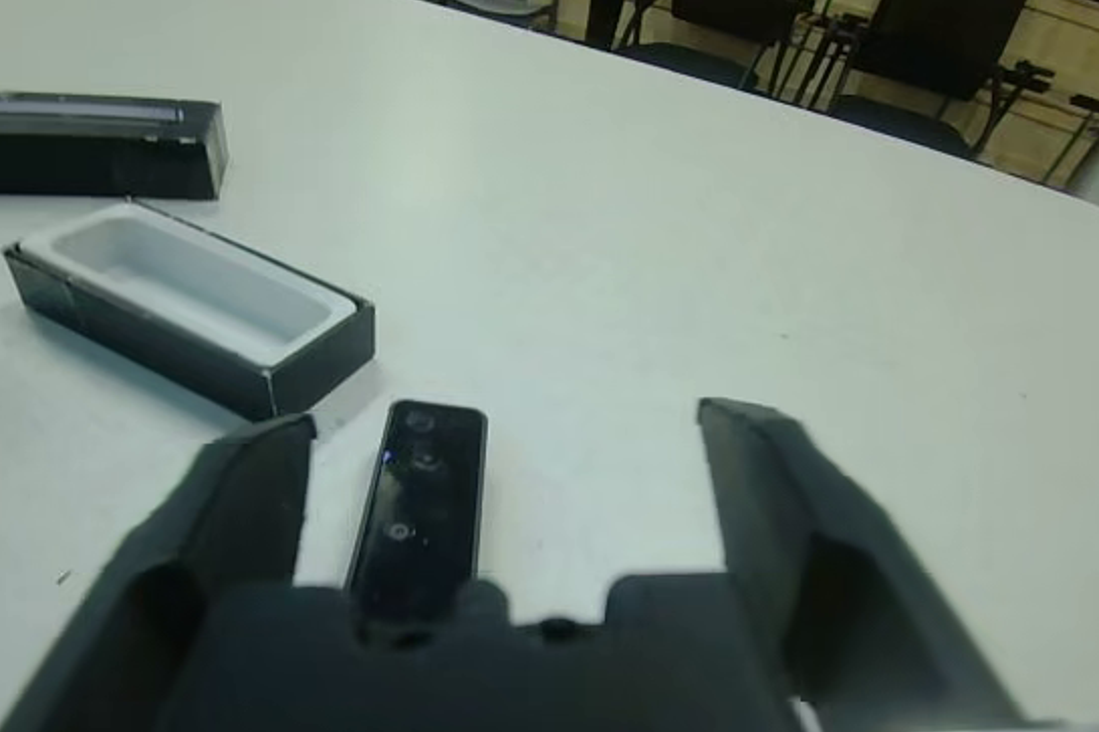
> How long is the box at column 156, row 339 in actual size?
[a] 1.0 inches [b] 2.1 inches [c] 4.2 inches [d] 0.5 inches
c
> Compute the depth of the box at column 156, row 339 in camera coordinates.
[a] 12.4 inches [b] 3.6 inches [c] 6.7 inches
c
